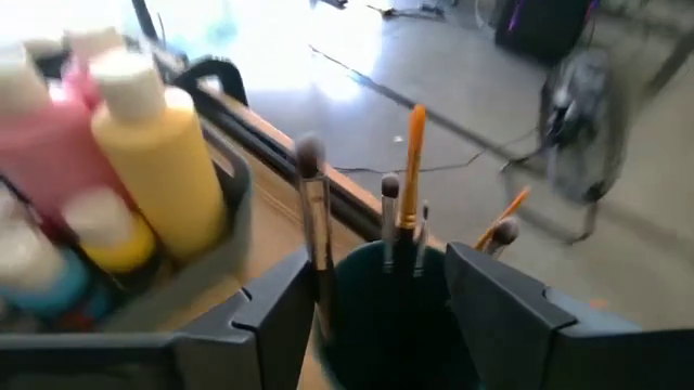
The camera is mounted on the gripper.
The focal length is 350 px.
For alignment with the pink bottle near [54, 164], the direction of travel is left.
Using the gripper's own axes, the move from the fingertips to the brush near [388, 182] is 5 mm to the right, 5 mm up and 56 mm forward.
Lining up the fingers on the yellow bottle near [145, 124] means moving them 113 mm to the left and 28 mm up.
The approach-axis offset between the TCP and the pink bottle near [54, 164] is 77 mm.
